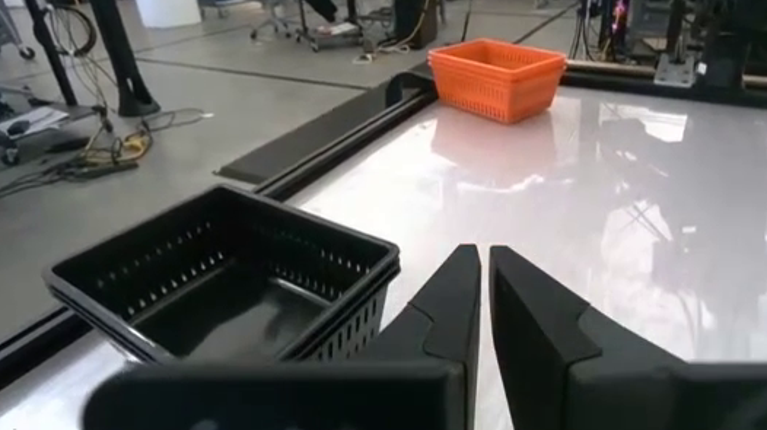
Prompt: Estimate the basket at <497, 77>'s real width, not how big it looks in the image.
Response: Approximately 7.0 inches.

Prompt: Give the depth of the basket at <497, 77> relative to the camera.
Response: Approximately 23.9 inches.

